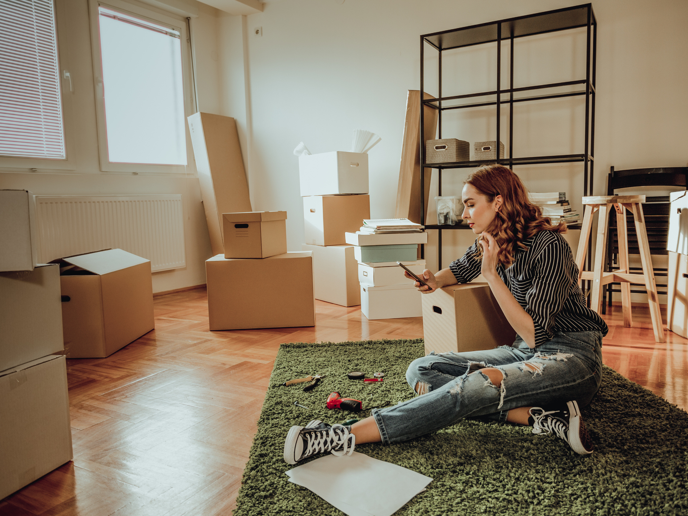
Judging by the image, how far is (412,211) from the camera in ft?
11.8

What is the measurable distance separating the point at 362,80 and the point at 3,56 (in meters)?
2.42

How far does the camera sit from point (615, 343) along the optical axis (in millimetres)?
2371

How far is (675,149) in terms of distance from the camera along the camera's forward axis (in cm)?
297

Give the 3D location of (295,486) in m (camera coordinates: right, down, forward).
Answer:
(-0.12, 0.55, 1.20)

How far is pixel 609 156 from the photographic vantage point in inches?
124

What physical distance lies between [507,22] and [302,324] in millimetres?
2206

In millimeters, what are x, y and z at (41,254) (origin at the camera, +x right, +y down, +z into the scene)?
(-1927, -20, 3199)

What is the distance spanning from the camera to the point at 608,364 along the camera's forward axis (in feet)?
6.82

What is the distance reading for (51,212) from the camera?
129 inches

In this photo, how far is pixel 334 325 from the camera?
113 inches

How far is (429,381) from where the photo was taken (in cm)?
158

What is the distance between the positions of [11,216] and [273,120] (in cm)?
343

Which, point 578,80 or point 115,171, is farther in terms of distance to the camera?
point 115,171

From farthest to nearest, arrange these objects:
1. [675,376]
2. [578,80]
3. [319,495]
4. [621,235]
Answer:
[578,80], [621,235], [675,376], [319,495]

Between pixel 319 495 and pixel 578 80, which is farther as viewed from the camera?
pixel 578 80

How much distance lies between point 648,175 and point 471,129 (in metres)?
1.17

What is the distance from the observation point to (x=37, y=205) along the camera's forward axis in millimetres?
3215

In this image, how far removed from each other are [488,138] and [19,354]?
121 inches

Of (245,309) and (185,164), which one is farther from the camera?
(185,164)

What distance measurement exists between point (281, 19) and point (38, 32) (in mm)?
1879

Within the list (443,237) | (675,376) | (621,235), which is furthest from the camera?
(443,237)

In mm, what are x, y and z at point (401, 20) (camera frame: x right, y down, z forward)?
(429, -1778, 3746)
